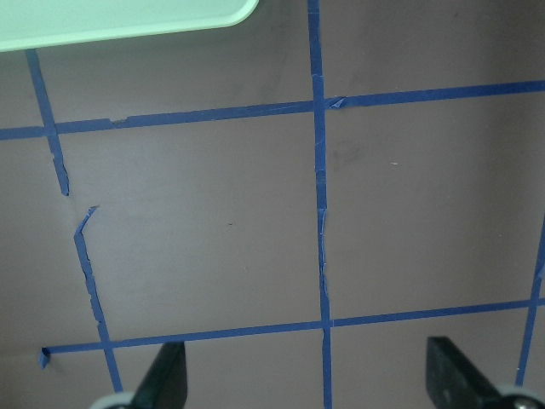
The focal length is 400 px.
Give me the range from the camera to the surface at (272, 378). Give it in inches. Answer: 18.2in
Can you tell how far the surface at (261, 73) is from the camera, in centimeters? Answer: 34.7cm
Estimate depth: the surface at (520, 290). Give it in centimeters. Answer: 43.9cm
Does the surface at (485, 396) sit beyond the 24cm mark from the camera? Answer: no
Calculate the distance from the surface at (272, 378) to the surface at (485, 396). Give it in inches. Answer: 15.3in
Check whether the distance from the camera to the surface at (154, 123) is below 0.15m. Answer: no
